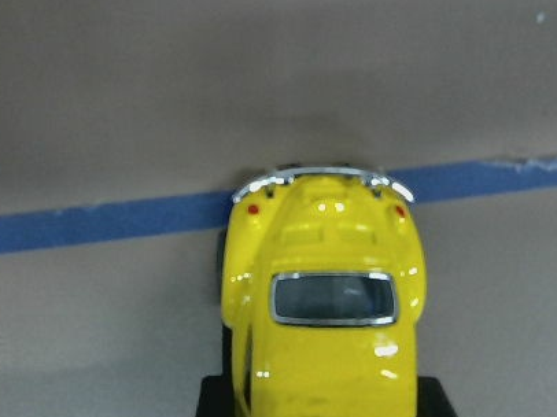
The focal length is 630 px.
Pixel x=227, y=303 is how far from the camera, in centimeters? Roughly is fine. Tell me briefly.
The z-distance from the camera to pixel x=227, y=303 is 14cm.

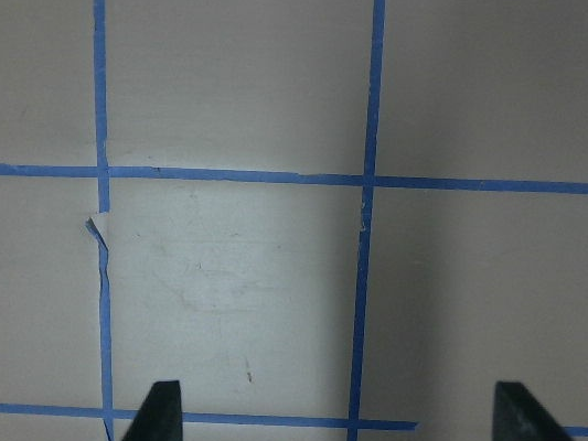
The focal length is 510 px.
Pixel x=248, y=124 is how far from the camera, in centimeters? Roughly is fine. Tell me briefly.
The z-distance from the camera to pixel x=248, y=124 is 45cm.

